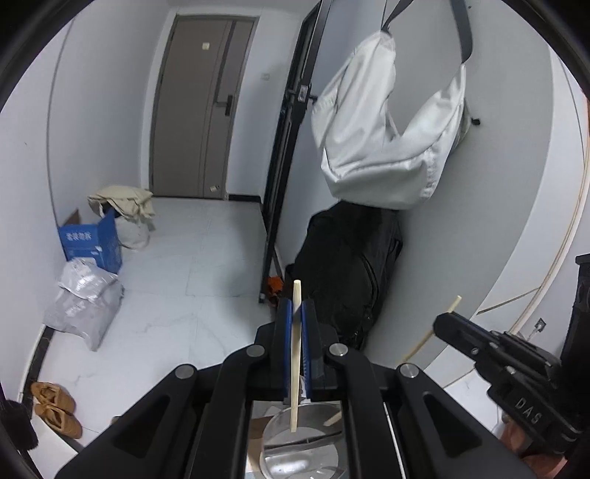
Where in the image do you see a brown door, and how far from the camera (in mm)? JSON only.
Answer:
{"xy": [199, 111], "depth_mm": 1705}

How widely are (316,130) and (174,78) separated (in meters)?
2.153

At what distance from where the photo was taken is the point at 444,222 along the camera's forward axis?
32.2cm

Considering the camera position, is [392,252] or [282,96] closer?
[392,252]

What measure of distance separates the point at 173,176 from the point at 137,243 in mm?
1048

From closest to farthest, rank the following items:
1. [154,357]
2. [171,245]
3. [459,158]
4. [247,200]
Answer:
[459,158]
[154,357]
[171,245]
[247,200]

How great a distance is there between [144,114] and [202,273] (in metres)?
1.690

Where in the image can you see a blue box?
[90,243]

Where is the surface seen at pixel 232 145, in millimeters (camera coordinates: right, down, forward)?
(-600, -1039, 1984)

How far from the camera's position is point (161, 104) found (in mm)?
1544

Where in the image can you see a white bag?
(387,140)

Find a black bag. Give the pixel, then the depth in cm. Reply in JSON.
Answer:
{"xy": [347, 273], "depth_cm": 39.1}

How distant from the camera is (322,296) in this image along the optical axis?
0.442 m

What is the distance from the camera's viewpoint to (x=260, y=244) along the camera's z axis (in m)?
1.638

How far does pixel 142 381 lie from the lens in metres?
0.612

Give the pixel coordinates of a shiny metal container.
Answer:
[301, 450]

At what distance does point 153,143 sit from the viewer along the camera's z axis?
1.717 m

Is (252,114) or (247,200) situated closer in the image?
(252,114)

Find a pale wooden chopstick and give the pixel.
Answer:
[295, 354]

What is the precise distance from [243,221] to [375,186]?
1.729m

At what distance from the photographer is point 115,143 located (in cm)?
115.3

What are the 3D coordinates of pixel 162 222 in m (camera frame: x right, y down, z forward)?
(-1.070, -0.241, 1.617)

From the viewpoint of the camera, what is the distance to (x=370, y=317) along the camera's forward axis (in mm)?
427
